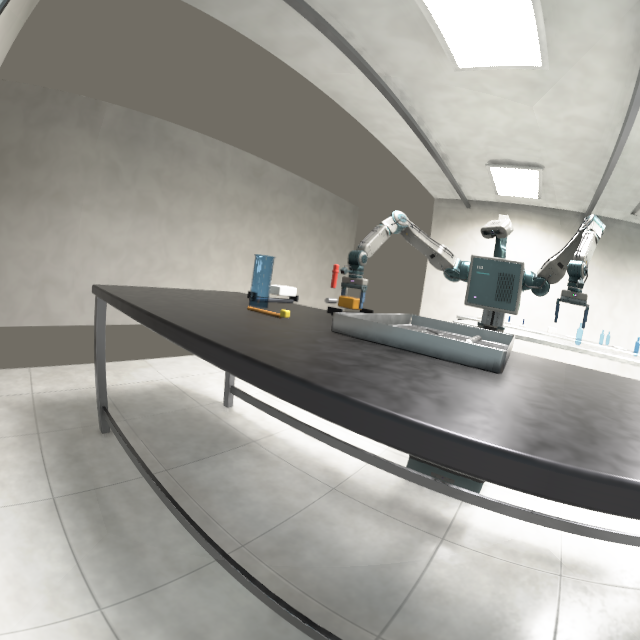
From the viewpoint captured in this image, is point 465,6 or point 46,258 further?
point 46,258

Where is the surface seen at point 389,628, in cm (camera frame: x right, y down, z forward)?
(21.9, 97.0, 63.2)

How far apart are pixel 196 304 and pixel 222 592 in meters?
1.054

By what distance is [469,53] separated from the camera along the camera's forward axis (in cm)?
174.6

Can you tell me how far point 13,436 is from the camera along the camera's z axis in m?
1.055

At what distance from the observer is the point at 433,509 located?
4.249ft

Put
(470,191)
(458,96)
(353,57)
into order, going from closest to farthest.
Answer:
(353,57) < (458,96) < (470,191)

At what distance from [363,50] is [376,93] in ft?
2.502

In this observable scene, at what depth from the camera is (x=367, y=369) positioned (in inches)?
22.80

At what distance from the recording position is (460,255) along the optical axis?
19.686ft

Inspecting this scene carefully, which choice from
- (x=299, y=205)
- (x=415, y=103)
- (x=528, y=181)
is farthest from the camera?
(x=299, y=205)

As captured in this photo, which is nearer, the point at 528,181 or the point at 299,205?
the point at 528,181

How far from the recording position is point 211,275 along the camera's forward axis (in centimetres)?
533.0

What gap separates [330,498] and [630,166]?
16.303ft

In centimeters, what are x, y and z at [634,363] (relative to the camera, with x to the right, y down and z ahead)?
(253.9, 35.1, 161.4)

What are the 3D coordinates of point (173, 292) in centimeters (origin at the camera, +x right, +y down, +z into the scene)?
(-75.4, -14.1, 149.6)

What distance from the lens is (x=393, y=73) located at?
7.967ft

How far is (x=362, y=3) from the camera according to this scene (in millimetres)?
1524

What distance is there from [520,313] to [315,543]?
5.860 metres

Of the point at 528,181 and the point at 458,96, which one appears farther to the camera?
the point at 528,181

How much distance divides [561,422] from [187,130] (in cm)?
569.6

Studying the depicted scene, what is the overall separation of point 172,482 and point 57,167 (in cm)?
429.3

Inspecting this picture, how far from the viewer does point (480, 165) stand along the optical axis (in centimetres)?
408.3
